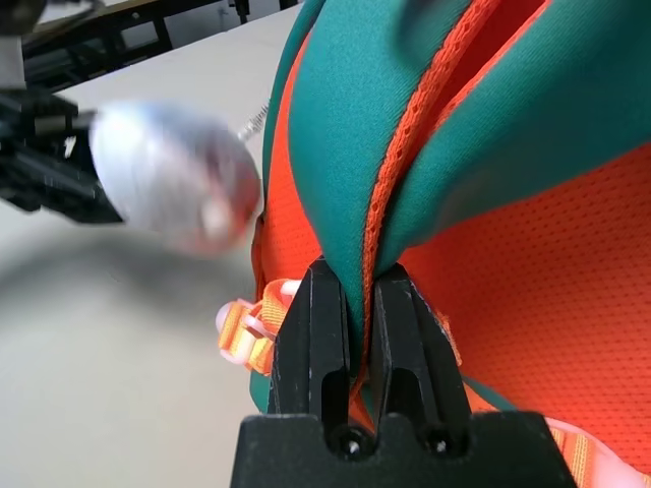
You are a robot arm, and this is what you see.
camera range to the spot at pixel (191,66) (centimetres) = 70.3
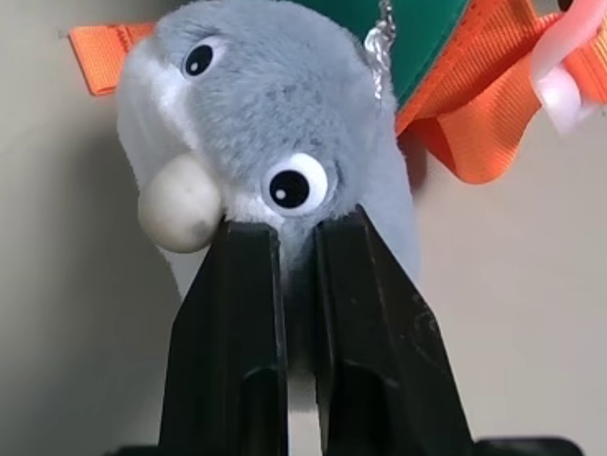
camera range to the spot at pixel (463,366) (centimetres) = 19.6
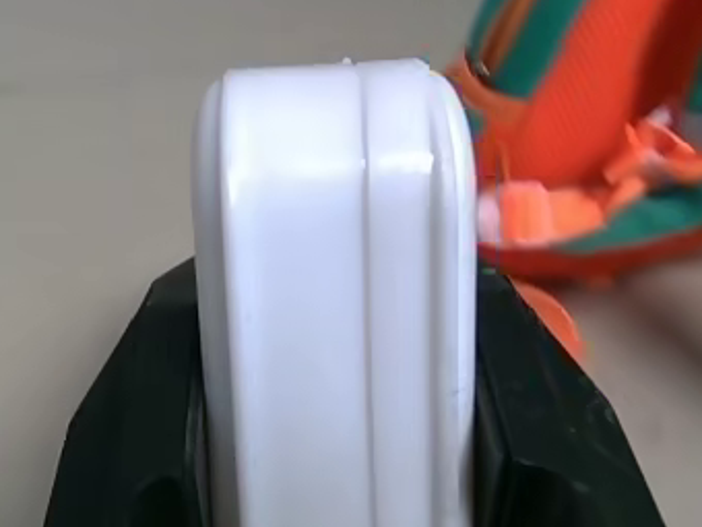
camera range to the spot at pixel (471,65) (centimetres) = 42.1
